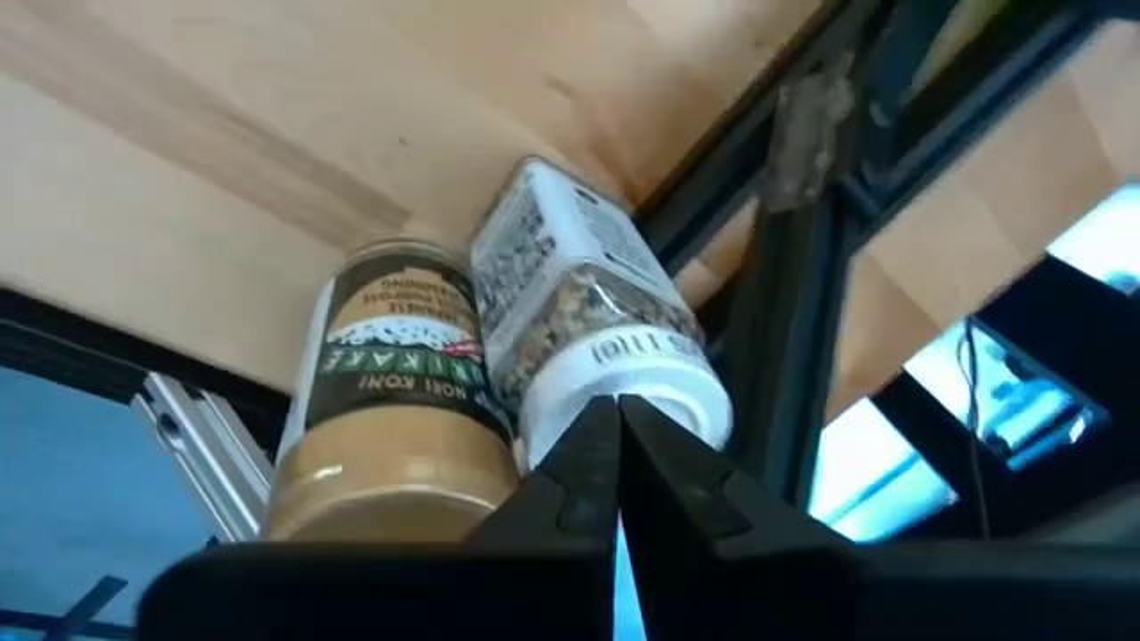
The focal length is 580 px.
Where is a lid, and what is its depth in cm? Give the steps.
Position in the image: (643, 362)
Opposite edges: (523, 404), (719, 381)
Span in the image = √((719 − 523)² + (404 − 381)²) = 197 px
Real span ≈ 4.3 cm
Depth = focal length × real span / span in the image = 580 × 4.3 / 197 = 12.7 cm
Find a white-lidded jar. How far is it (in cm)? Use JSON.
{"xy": [592, 330], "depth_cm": 12.7}
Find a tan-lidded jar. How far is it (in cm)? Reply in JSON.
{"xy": [398, 470], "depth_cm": 12.5}
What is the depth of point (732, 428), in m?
0.14
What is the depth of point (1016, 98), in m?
0.20
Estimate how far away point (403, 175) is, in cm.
19.1
